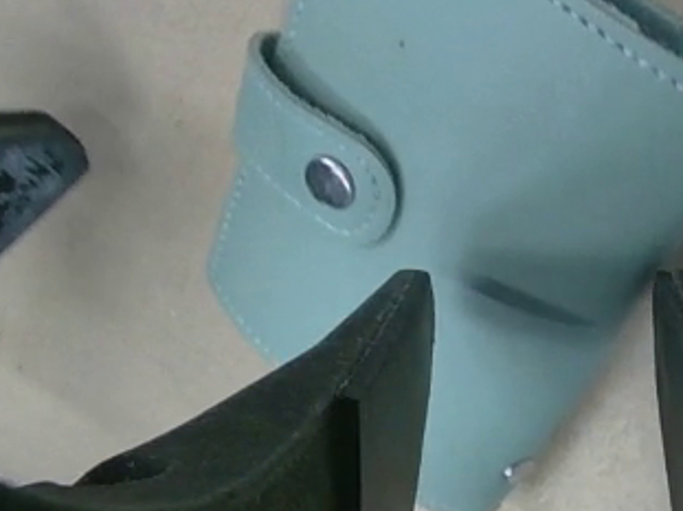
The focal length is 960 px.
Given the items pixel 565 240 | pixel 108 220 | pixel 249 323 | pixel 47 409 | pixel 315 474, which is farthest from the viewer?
pixel 47 409

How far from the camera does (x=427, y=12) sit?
0.14 meters

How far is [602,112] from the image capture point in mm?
131

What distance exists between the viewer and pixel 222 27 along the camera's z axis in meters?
0.20

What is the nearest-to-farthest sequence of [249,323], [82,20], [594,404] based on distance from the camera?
[594,404]
[249,323]
[82,20]

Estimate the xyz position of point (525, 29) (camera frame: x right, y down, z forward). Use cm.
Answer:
(2.6, -3.2, 13.2)

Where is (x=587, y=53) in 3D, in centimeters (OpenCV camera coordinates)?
(3.4, -2.8, 12.8)

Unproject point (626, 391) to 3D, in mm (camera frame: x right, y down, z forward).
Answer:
(51, 25, 168)

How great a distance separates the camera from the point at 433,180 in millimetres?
154

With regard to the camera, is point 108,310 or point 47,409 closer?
point 108,310

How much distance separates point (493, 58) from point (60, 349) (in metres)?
0.19

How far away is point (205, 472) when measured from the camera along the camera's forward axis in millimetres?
77

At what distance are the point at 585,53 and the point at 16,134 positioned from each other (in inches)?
4.96

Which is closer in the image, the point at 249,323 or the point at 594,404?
the point at 594,404

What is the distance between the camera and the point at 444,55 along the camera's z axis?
0.14 meters

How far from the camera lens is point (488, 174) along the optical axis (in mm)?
146

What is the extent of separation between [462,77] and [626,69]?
0.088ft

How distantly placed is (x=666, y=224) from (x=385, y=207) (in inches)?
1.86

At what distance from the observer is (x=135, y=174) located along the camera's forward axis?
0.24m

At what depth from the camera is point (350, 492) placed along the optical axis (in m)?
0.09

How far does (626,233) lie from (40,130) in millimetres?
127
